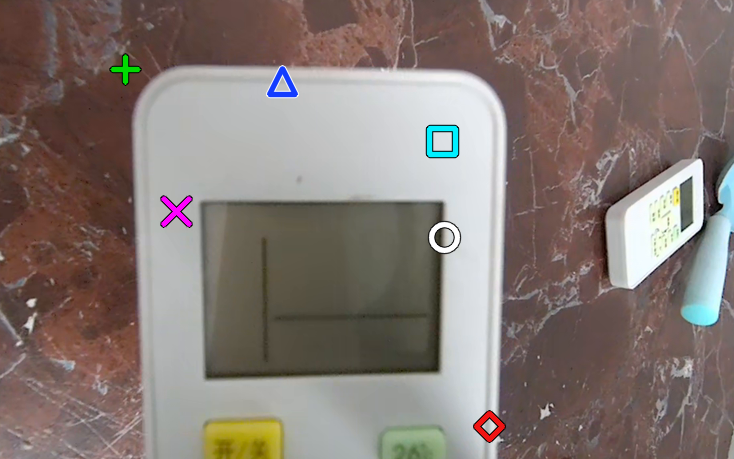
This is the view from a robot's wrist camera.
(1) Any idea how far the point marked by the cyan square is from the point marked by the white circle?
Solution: The distance is about 1.3 centimeters.
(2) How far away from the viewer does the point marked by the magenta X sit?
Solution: About 7.4 centimeters.
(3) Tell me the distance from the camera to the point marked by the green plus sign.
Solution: Approximately 16.6 centimeters.
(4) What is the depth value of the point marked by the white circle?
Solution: The camera is 8.1 centimeters from the point marked by the white circle.
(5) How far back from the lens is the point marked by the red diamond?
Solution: Roughly 8.5 centimeters.
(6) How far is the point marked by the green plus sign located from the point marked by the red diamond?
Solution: Around 14.7 centimeters.
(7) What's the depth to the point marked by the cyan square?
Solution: 8.0 centimeters from the camera.
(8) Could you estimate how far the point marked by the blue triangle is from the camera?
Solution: Around 7.6 centimeters.
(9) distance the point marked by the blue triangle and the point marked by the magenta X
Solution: Somewhere around 2.3 centimeters.
